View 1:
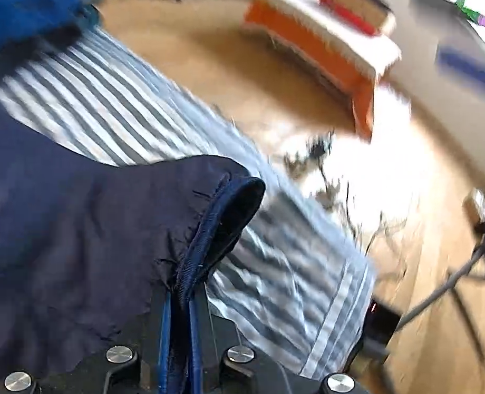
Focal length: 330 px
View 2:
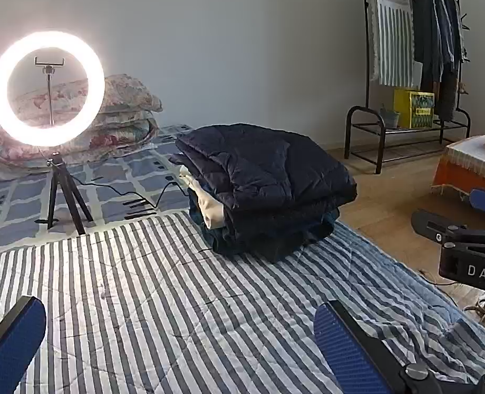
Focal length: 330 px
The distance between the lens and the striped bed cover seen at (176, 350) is 16 inches.
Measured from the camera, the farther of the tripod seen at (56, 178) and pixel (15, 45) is the tripod seen at (56, 178).
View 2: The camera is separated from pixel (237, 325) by 18 inches.
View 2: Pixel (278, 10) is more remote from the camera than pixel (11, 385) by 67 inches.
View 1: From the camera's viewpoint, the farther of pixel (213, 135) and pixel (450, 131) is pixel (450, 131).
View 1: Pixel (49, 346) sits 7 inches from the camera.
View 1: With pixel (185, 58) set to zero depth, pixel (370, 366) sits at -17 inches.
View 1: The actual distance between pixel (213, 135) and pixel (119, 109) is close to 5 inches.
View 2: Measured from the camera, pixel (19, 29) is 47 inches away.
